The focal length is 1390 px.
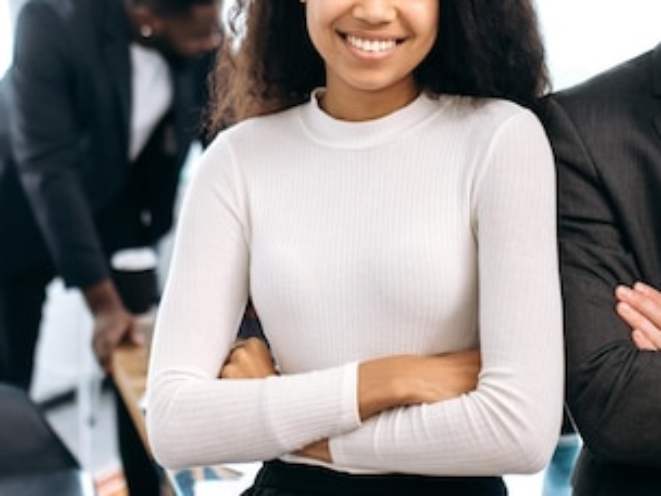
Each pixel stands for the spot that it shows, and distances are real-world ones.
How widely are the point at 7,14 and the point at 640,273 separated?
3505mm

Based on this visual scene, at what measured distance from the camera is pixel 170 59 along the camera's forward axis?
3660 millimetres

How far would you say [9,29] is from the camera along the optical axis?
4.72 m

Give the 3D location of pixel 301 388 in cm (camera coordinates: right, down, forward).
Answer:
(-3, 16, 156)

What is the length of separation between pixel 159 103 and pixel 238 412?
229 cm

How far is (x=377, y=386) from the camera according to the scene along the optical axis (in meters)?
1.53

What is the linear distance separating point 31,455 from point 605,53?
2.45 meters

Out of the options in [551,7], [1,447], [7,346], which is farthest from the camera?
[551,7]

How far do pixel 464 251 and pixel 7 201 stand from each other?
2.52 meters

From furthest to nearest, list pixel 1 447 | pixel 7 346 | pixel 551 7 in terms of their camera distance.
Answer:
1. pixel 551 7
2. pixel 7 346
3. pixel 1 447

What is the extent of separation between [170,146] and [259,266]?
2307mm

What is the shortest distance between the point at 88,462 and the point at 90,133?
53.4 inches

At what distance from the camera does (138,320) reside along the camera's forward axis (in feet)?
11.4

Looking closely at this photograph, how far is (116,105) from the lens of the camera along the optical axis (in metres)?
3.68

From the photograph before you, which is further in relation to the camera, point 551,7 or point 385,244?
point 551,7

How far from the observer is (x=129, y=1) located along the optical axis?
11.8 feet

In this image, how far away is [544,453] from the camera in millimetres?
1522

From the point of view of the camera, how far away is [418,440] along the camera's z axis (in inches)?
59.5

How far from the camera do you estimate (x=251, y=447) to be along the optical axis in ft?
5.15

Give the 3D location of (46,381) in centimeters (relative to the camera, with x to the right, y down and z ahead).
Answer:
(-98, 46, 492)

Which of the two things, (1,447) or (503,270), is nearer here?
(503,270)

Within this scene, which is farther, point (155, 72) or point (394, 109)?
point (155, 72)

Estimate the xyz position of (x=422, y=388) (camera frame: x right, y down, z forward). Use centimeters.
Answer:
(10, 15, 153)
